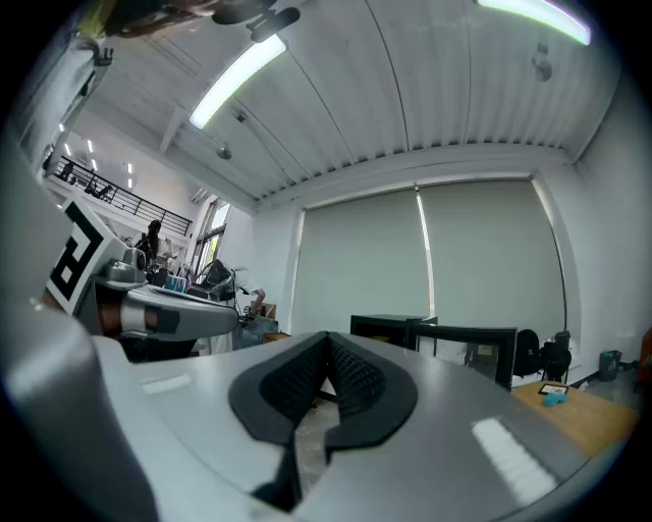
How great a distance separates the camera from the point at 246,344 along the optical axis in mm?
1457

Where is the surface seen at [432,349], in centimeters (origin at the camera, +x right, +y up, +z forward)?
(38.3, -33.5, 45.2)

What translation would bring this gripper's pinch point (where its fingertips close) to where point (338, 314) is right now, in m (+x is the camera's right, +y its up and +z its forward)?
(0.141, -0.644, 1.719)

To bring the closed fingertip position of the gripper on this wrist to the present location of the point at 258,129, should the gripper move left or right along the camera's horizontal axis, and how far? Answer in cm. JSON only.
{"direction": "left", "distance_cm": 83.8}

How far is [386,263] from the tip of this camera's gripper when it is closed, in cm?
175.8

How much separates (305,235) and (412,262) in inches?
63.03

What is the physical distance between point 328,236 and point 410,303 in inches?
54.15

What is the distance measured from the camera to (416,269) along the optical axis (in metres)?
1.550

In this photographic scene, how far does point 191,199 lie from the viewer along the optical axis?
550.4 centimetres

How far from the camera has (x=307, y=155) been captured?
1876mm

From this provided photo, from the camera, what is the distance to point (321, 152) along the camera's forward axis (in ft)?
5.965

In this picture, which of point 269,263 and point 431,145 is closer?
point 431,145

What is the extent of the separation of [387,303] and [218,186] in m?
3.158

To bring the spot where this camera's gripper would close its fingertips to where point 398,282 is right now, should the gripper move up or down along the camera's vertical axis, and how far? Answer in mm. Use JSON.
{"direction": "down", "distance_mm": 224}

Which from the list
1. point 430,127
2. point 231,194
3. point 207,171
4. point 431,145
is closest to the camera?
point 430,127

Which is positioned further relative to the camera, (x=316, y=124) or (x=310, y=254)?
(x=310, y=254)

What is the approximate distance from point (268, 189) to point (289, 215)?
75.4 centimetres

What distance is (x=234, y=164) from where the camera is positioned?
6.465 feet

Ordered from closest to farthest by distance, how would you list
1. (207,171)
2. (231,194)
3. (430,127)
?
(430,127) < (207,171) < (231,194)

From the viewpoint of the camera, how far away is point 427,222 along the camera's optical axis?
160.3cm

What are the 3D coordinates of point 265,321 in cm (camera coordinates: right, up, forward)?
(-77.8, -79.5, 176.3)

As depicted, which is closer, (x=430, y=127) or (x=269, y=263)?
(x=430, y=127)

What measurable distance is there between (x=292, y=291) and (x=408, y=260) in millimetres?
1596

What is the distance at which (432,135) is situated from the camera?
131.7 centimetres

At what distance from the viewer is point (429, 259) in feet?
4.946

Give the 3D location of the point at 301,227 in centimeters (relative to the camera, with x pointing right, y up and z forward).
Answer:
(-43.9, 49.2, 247.3)

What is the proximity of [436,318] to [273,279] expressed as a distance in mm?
2024
